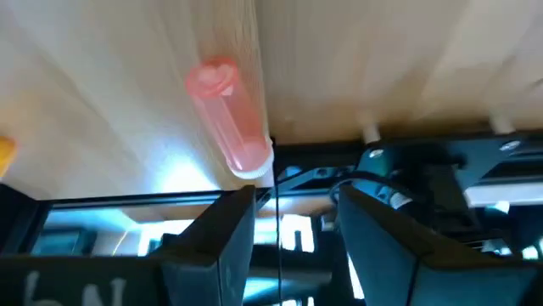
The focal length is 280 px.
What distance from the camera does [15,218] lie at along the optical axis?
22.2 cm

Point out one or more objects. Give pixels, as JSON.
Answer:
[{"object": "orange bottle", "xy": [228, 115]}, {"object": "white cap", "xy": [262, 169]}]

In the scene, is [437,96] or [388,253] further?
[437,96]

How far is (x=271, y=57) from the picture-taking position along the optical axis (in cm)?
15.3

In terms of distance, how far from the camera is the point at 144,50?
120 mm

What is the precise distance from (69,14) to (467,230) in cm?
26.5

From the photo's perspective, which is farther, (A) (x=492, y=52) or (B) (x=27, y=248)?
(B) (x=27, y=248)

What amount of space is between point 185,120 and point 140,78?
0.117 feet

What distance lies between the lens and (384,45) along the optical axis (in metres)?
0.148

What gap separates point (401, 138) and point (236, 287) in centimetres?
18.5

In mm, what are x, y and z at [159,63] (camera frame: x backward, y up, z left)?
(-126, 40, 51)

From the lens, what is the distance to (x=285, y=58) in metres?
0.154

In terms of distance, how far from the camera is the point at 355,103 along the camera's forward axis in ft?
0.608

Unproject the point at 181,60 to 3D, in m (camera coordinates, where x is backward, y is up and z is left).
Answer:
(-0.125, 0.041, 0.041)

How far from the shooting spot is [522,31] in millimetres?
143

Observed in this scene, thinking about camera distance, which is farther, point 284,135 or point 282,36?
point 284,135

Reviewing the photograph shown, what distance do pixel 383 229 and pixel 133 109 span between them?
0.453 feet

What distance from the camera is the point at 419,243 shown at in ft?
0.205
